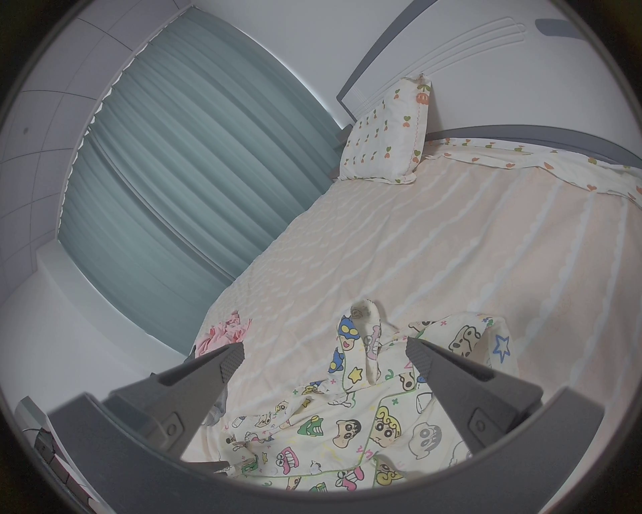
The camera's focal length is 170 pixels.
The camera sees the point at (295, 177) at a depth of 138.7 centimetres.
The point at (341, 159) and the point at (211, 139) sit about 109.0 centimetres from each other.
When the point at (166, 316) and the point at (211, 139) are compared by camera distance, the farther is the point at (166, 316).
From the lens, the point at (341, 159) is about 95.7 centimetres away.
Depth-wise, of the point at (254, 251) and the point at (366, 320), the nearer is the point at (366, 320).
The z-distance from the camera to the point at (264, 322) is 52.3 centimetres.
